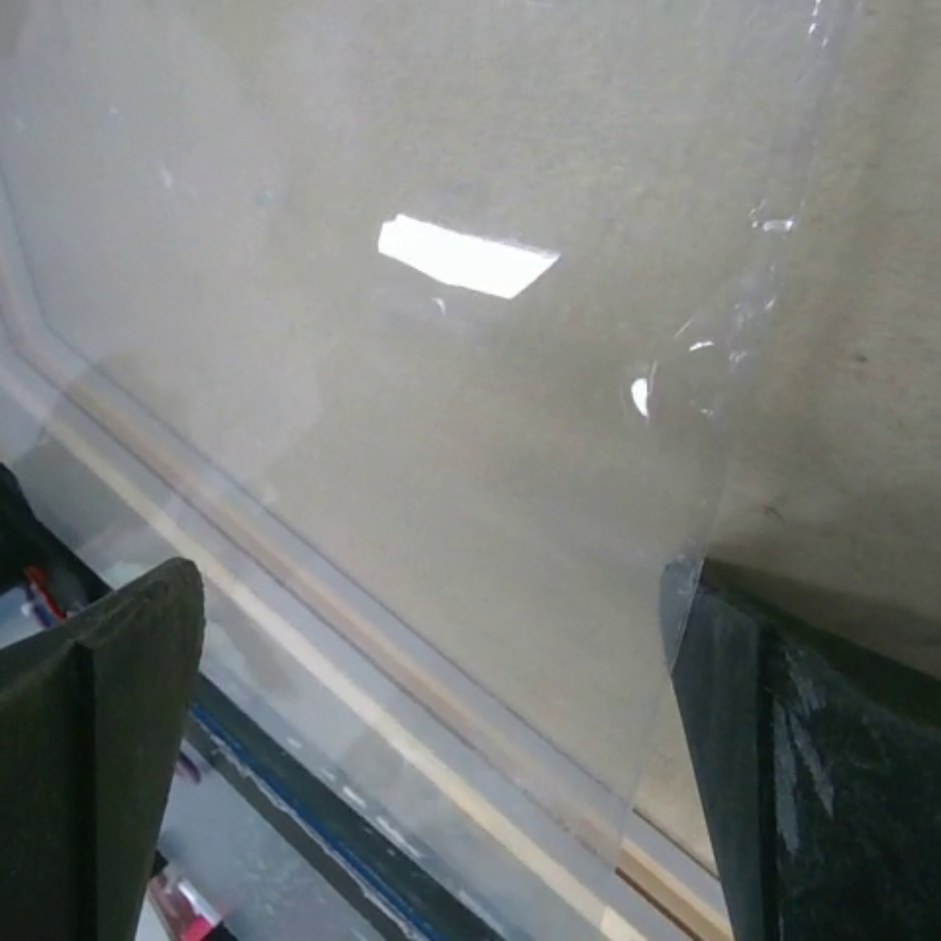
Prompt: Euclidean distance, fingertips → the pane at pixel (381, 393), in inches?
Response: 2.0 inches

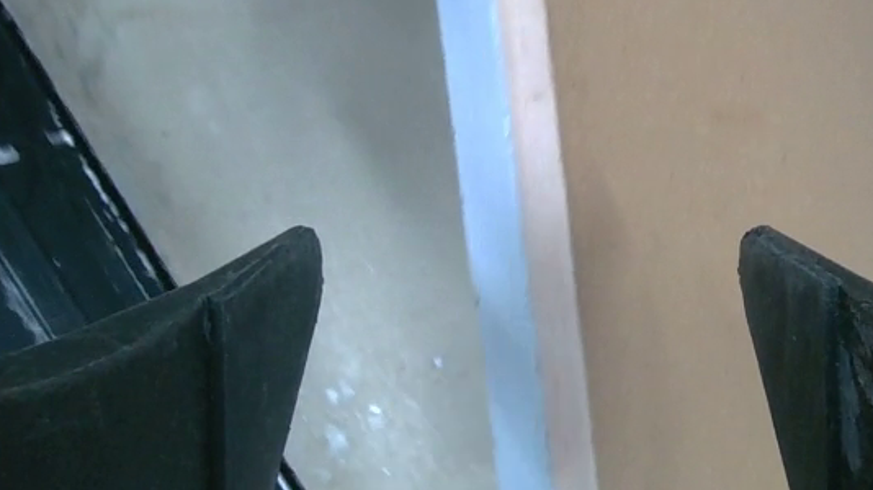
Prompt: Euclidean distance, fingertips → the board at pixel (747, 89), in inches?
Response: 4.0 inches

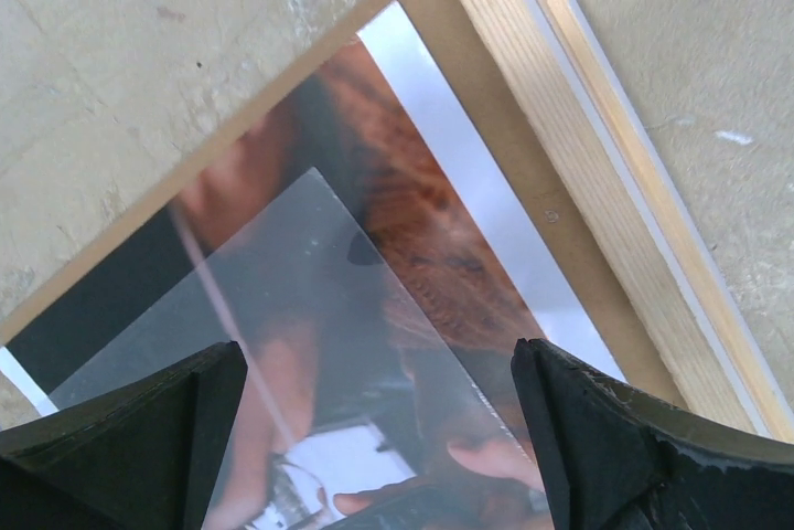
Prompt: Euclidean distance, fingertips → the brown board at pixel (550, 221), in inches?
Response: 2.7 inches

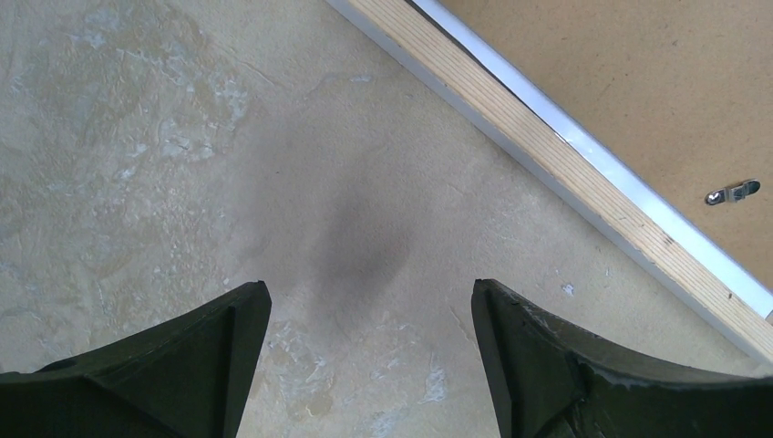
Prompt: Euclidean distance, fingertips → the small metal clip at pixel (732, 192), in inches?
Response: 7.9 inches

